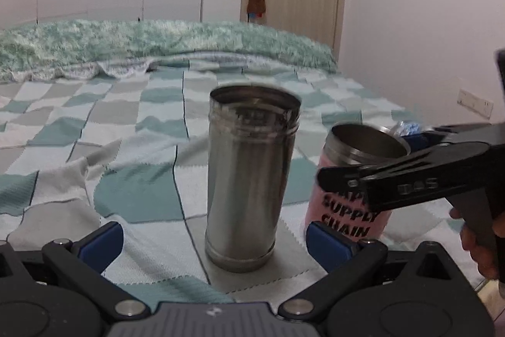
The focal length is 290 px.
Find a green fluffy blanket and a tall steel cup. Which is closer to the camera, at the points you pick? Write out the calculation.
Green fluffy blanket: at (139, 45), depth ~ 93.6 cm
Tall steel cup: at (249, 175), depth ~ 18.8 cm
Compare the depths: 18.8 < 93.6
Closer to the camera: tall steel cup
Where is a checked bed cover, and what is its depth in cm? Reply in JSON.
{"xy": [43, 142], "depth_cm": 43.1}
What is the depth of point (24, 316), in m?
0.047
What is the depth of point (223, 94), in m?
0.195
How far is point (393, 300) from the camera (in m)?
0.054
